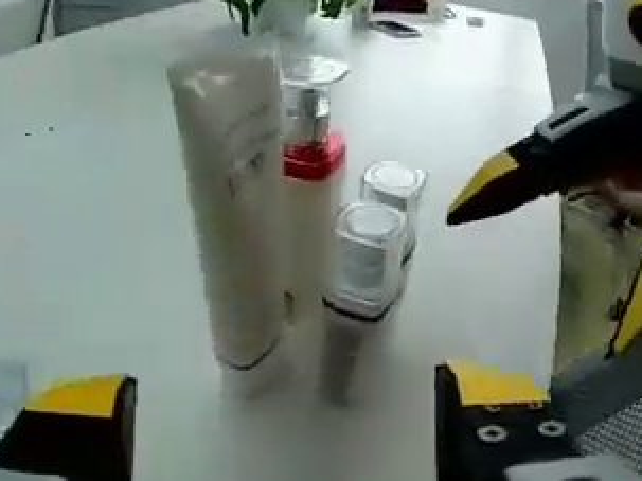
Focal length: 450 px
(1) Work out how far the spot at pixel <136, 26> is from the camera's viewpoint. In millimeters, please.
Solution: 1045
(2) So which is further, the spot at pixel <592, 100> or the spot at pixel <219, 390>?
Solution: spot at pixel <219, 390>
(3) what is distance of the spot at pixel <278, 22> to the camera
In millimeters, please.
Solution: 903
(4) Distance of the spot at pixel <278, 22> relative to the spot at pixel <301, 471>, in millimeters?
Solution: 920
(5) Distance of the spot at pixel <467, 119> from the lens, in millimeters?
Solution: 590
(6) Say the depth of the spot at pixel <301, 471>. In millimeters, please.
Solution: 211
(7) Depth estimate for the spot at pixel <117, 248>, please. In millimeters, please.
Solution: 335
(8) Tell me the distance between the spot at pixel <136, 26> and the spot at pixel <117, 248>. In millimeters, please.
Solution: 981
